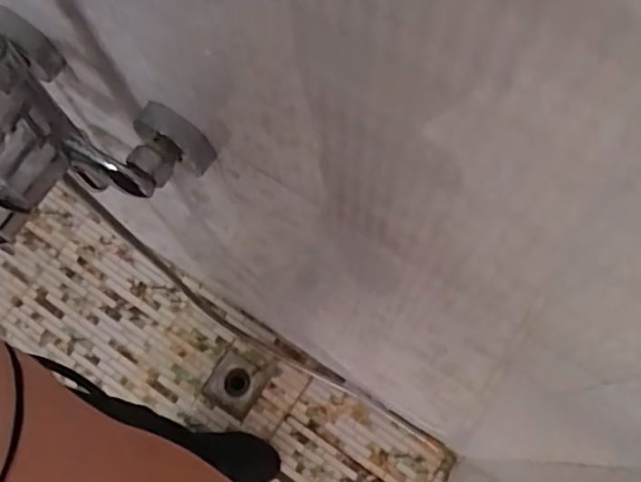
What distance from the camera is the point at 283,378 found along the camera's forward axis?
1.235 m

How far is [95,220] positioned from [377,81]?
4.040ft

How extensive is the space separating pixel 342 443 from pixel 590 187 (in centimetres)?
106.0

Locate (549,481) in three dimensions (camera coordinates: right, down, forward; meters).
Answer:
(0.395, 0.415, 1.108)

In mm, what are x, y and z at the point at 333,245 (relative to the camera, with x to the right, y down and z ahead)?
(24, 7, 1177)

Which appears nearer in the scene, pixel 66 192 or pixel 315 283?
pixel 315 283

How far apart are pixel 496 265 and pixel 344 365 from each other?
921 millimetres

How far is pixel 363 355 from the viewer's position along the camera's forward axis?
1.210 meters

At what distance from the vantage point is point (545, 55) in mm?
178

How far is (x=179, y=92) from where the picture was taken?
38.5cm

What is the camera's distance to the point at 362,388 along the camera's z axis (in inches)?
47.68

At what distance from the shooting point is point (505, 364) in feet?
3.715

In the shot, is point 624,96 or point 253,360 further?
point 253,360

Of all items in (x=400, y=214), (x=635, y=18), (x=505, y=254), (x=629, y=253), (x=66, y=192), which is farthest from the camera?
(x=66, y=192)

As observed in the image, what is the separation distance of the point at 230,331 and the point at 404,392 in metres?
0.359

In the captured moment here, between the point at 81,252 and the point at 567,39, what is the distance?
1.316 m

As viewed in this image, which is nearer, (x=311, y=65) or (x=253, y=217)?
(x=311, y=65)

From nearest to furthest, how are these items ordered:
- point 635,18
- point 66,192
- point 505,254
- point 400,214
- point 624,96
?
point 635,18 → point 624,96 → point 505,254 → point 400,214 → point 66,192

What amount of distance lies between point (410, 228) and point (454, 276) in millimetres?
50

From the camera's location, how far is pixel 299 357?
124.8 centimetres

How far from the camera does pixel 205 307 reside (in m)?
1.285

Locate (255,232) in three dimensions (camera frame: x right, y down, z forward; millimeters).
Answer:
(-124, -16, 1226)

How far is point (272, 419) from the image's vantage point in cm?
122.8
